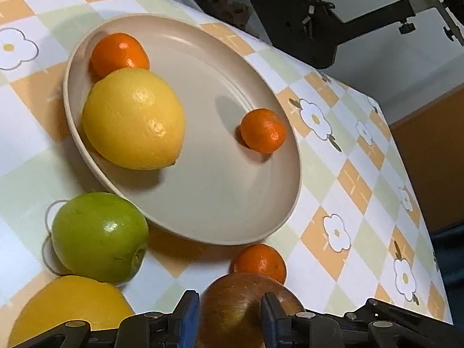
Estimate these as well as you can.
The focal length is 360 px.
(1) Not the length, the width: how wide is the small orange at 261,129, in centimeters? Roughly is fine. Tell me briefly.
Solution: The small orange at 261,129 is approximately 4 cm in width.
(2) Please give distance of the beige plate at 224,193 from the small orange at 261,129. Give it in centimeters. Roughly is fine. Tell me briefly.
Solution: Going straight from the beige plate at 224,193 to the small orange at 261,129 covers 6 cm.
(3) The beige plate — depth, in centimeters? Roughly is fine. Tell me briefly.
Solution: The beige plate lies at roughly 26 cm from the camera.
